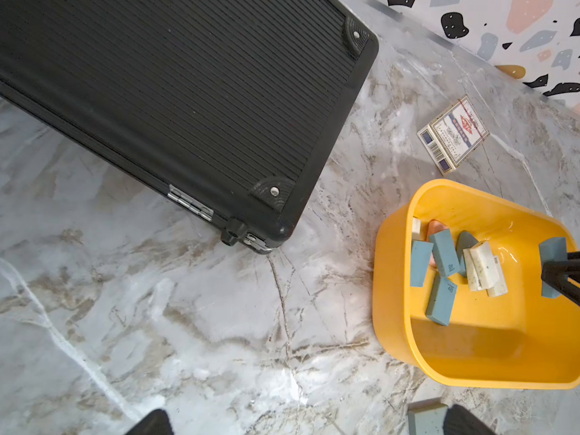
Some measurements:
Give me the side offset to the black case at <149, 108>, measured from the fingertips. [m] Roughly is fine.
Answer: For the black case at <149, 108>: 0.10 metres to the left.
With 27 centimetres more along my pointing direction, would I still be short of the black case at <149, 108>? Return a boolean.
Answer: False
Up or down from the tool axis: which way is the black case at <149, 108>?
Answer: For pointing at the black case at <149, 108>, the required vertical shift in the gripper's own frame is up.
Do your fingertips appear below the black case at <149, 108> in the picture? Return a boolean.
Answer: True.
